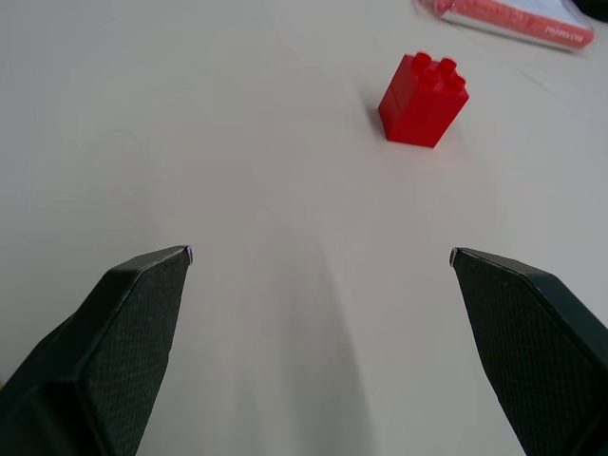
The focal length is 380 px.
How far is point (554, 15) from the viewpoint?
1.189 ft

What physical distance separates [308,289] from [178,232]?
0.057 metres

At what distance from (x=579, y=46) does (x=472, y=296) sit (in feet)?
1.357

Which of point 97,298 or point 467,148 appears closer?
point 97,298

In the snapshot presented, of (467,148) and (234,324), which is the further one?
(467,148)

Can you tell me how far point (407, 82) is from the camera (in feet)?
0.667

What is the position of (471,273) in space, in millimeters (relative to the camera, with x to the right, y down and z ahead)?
(42, 11, 91)

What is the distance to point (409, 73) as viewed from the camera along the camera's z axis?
20.2cm

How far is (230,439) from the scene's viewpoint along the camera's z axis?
0.111 metres

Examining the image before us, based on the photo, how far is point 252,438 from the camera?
11.4cm

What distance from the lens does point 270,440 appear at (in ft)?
0.380

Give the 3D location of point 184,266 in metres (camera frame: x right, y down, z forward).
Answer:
(-0.030, 0.010, 0.097)

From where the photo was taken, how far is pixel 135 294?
0.227ft

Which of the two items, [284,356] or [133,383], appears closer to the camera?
[133,383]

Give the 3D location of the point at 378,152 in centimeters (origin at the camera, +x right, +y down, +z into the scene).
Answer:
(4.5, -4.3, 21.7)

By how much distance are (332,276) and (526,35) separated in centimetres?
34.8

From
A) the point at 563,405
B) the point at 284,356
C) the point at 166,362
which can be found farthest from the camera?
the point at 284,356

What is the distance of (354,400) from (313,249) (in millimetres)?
63

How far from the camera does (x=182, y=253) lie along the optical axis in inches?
3.74

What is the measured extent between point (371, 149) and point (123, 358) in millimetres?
183

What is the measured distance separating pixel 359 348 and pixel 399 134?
13.1 cm

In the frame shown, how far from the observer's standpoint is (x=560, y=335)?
0.201 feet

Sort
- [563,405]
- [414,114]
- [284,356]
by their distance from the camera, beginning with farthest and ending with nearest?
1. [414,114]
2. [284,356]
3. [563,405]
